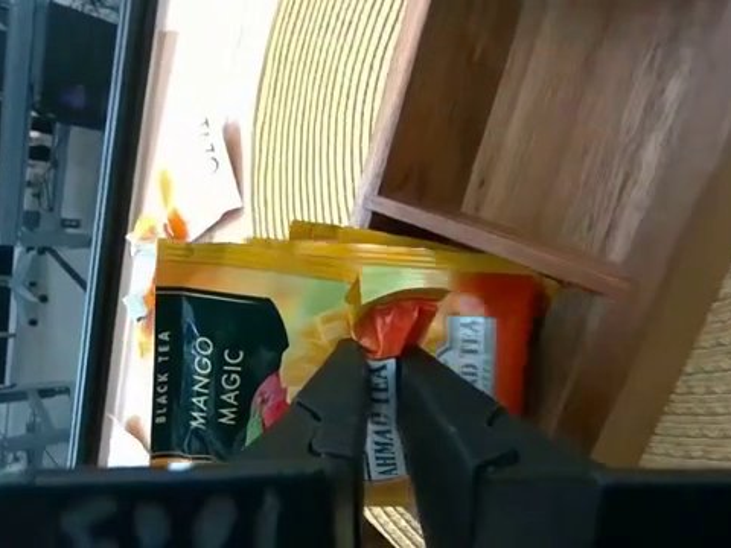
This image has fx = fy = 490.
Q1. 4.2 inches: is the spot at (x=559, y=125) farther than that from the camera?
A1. Yes.

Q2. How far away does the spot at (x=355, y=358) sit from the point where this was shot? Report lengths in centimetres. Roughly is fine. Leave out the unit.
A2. 10

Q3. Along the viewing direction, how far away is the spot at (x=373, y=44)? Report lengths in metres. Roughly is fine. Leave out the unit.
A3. 0.20

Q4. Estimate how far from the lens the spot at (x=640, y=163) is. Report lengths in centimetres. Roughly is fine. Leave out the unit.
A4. 13

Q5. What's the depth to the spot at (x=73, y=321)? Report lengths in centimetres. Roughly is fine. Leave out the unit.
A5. 311

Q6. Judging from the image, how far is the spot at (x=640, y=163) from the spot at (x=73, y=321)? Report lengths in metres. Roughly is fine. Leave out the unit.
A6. 3.59

